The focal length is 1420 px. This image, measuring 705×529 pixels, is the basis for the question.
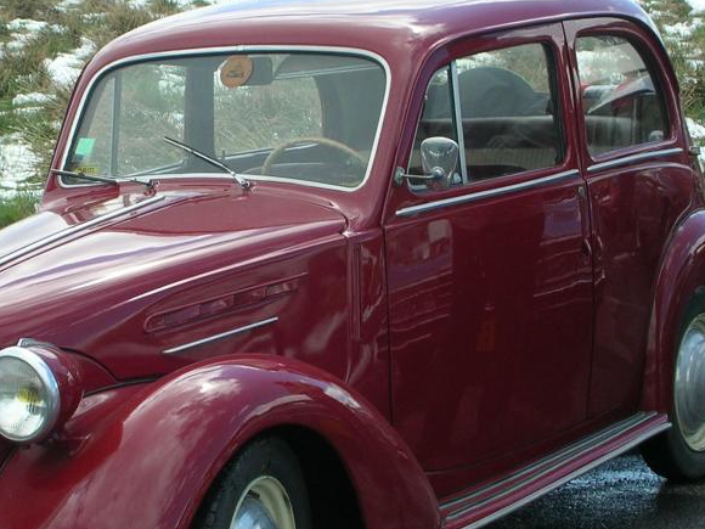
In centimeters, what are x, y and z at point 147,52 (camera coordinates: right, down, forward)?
(-70, -72, 481)

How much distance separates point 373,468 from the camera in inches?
150

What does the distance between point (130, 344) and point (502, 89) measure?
68.0 inches

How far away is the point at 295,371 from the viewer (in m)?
3.70

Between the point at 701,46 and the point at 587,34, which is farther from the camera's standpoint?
the point at 701,46

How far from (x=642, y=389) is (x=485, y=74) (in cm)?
136

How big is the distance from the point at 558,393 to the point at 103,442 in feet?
6.45

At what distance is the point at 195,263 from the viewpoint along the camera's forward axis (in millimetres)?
3772

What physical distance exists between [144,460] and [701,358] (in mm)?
2932

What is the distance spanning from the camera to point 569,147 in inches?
194

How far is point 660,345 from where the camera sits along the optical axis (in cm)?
520

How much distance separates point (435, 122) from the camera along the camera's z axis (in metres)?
4.47

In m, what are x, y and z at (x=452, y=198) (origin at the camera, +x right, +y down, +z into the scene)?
(0.30, -0.20, 4.39)

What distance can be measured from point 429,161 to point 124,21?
446 inches

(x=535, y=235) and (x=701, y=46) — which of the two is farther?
(x=701, y=46)

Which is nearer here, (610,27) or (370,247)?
(370,247)

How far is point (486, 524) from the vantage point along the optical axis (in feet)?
15.5

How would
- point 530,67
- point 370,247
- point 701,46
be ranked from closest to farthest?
point 370,247 < point 530,67 < point 701,46

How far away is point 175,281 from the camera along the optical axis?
372 centimetres

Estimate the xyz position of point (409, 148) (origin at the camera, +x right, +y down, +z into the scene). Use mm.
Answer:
(168, -348, 4307)

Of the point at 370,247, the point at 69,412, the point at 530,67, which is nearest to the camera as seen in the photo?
the point at 69,412

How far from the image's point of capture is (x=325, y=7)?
187 inches

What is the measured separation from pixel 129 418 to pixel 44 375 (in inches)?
9.2
